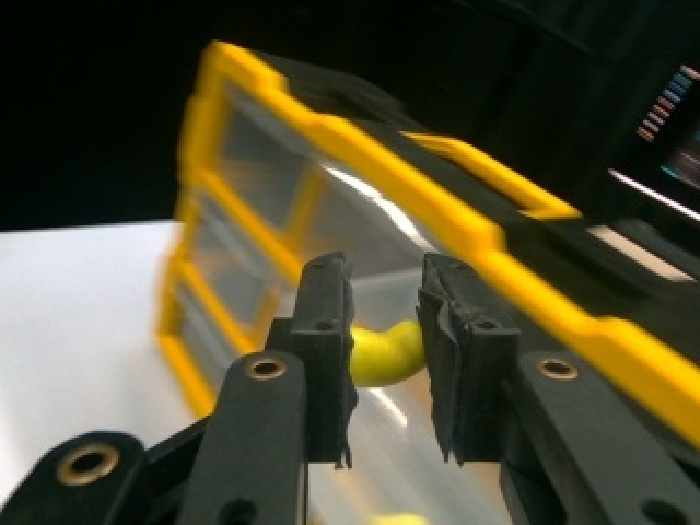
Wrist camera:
The surface at column 110, row 265 appears at a camera distance of 57.3 cm.
The surface at column 674, row 362 has a depth from the camera of 17.9 cm.
Looking through the camera, the surface at column 587, row 202 is about 193.6 cm away.
The surface at column 681, row 86 has a depth from the camera of 137.3 cm.
Out of the surface at column 677, row 189 and the surface at column 302, row 73, closest to the camera is the surface at column 302, row 73.
The distance between the lens and the surface at column 68, row 257 is 55.9 cm.
